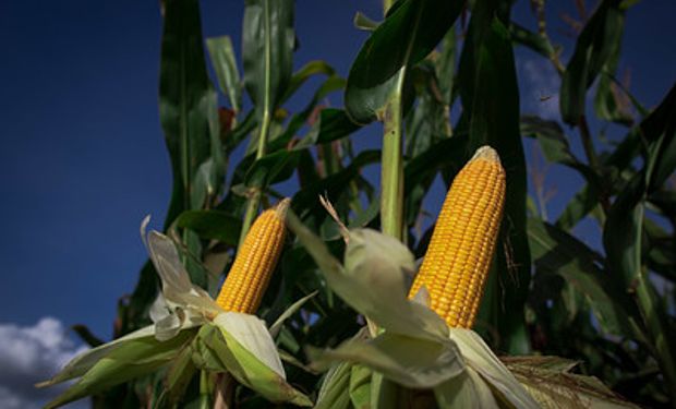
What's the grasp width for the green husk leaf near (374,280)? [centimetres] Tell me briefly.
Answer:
Something like 5.4 centimetres.
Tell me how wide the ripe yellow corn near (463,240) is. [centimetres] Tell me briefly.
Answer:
Around 5.6 centimetres across.
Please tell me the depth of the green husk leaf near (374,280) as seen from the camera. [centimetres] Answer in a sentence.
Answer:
I'd say 50.4 centimetres.
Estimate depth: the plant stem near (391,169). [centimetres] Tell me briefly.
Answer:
About 74.8 centimetres.
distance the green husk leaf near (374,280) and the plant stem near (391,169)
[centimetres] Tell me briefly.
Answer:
Looks like 26.0 centimetres.
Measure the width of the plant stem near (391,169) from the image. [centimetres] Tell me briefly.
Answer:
The plant stem near (391,169): about 2.0 centimetres.
